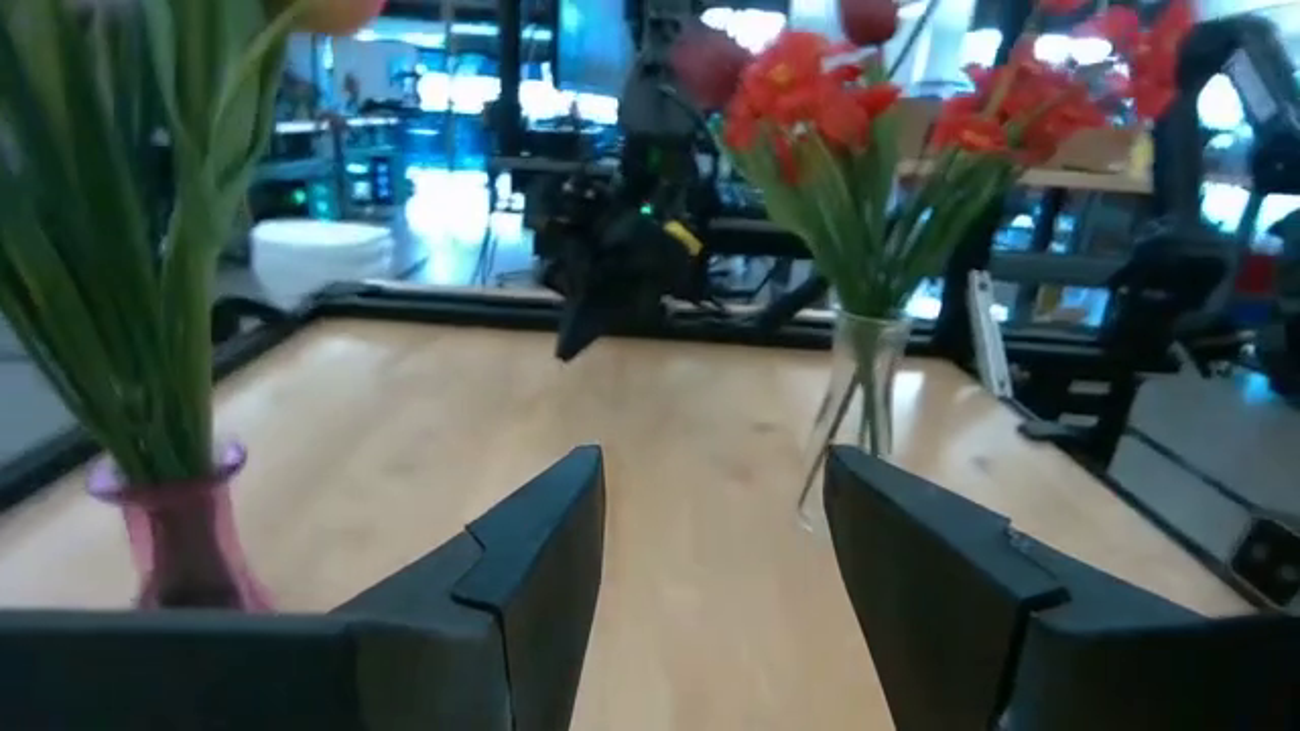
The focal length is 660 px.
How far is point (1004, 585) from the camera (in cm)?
6.2
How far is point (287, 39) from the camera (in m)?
0.182
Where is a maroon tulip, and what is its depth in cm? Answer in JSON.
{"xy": [711, 59], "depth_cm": 35.1}
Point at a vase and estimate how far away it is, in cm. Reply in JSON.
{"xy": [868, 346], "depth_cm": 38.2}
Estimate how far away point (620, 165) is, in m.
0.505
